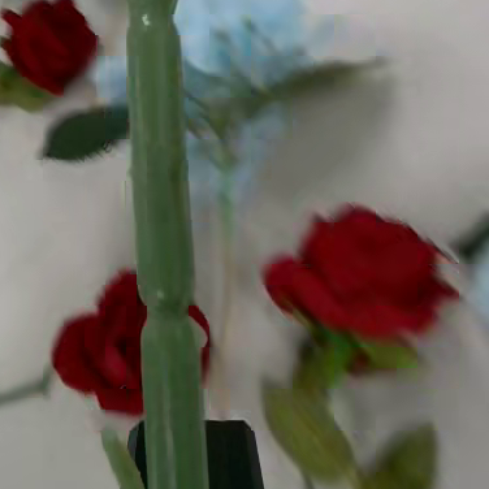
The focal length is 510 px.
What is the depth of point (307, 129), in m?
0.351
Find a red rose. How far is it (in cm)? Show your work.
Location: (48, 46)
Opposite edges: (13, 65), (85, 19)
Span in pixels = √((85 − 13)² + (65 − 19)²) = 85 px
Actual span ≈ 7.6 cm
Distance from the camera = focal length × actual span ÷ span in pixels = 510 × 7.6 ÷ 85 = 45.6 cm
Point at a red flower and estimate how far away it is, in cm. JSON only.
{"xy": [104, 353], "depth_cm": 29.2}
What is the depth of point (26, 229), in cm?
43.9
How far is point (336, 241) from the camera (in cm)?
25.3
